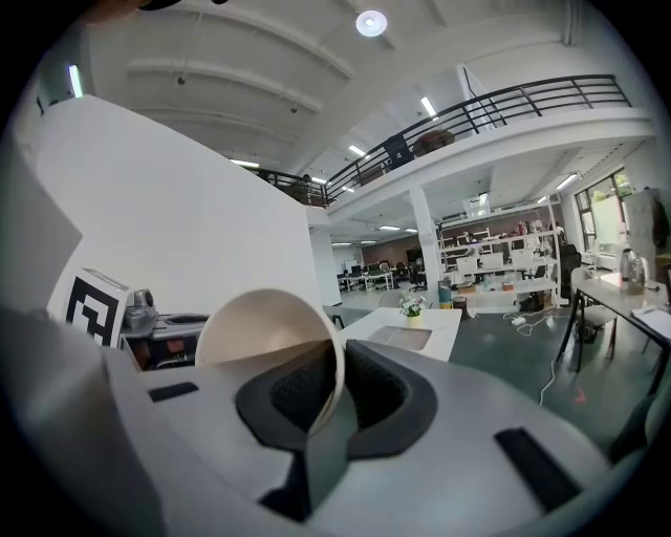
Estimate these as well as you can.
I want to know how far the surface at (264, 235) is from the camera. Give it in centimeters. Approximately 151.6 cm.
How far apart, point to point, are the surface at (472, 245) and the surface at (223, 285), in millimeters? roughly 3273 mm
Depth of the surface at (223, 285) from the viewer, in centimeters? 115.2 cm, roughly.
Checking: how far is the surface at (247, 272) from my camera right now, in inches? 52.4 in, roughly.
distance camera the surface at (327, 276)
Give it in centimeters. The surface at (327, 276) sits about 551.5 cm away.
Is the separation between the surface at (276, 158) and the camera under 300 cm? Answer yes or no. No
